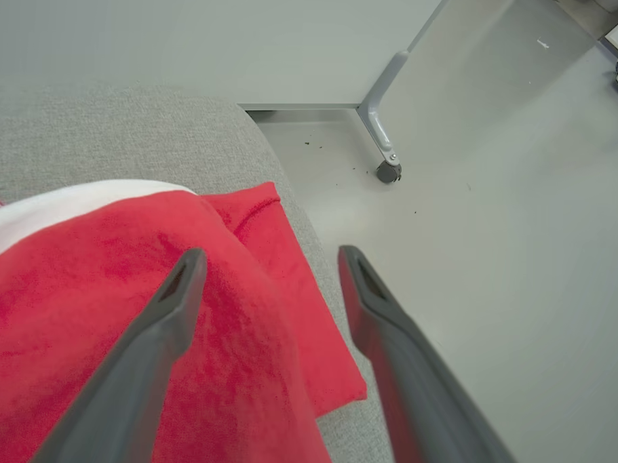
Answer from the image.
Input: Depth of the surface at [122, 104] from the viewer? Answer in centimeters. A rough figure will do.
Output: 27 cm
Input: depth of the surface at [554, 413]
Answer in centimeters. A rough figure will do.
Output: 73 cm
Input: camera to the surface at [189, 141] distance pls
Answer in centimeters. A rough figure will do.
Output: 27 cm
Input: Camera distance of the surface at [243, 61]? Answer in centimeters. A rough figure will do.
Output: 64 cm
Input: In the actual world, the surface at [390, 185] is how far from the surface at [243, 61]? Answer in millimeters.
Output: 451 mm
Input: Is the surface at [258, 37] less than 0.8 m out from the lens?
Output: Yes
